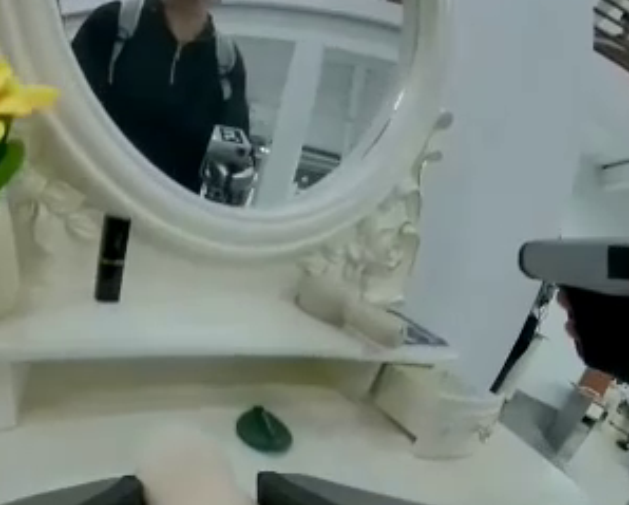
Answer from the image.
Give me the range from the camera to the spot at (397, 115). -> around 46.8 centimeters
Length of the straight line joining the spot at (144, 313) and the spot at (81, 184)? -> around 12.8 centimeters
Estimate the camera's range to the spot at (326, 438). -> around 30.5 centimeters
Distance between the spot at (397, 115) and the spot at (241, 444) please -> around 45.9 centimeters
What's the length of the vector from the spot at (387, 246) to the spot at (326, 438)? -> around 27.4 centimeters
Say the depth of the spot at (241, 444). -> around 24.6 centimeters
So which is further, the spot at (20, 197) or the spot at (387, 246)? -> the spot at (387, 246)
